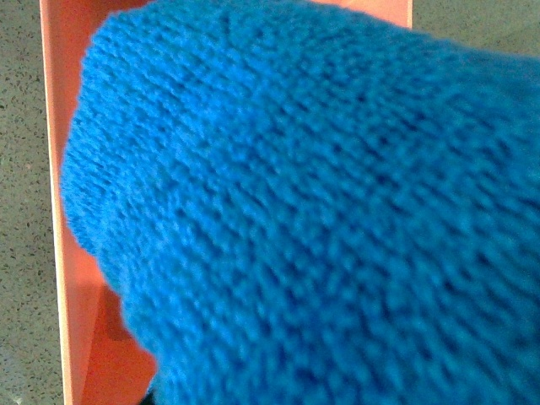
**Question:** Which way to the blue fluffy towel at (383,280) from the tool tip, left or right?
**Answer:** Right.

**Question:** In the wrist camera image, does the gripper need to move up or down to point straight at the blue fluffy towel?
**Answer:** Up.

